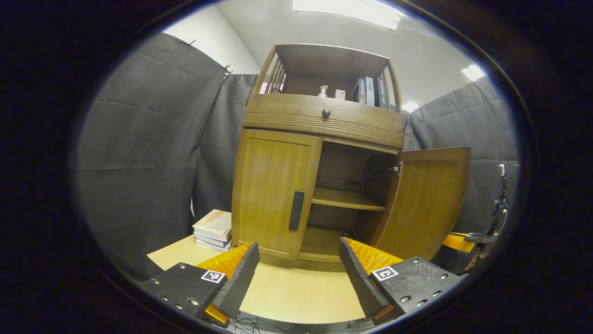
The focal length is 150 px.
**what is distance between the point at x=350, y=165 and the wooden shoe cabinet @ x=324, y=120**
17.6 inches.

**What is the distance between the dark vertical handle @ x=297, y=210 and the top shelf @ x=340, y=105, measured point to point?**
16.4 inches.

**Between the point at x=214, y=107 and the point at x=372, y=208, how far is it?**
52.2 inches.

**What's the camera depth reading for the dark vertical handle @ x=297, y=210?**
17.3 inches.

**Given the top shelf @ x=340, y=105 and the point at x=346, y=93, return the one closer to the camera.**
The top shelf @ x=340, y=105.

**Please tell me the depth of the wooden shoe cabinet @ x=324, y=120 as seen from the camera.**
17.8 inches.

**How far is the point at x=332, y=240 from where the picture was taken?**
26.4 inches.

